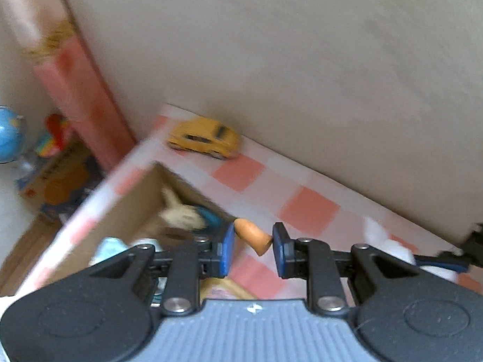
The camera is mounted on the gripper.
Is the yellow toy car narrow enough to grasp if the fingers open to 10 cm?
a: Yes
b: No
a: Yes
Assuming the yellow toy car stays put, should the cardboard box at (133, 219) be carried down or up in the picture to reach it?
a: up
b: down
a: up
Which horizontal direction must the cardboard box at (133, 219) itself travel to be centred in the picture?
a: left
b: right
b: right
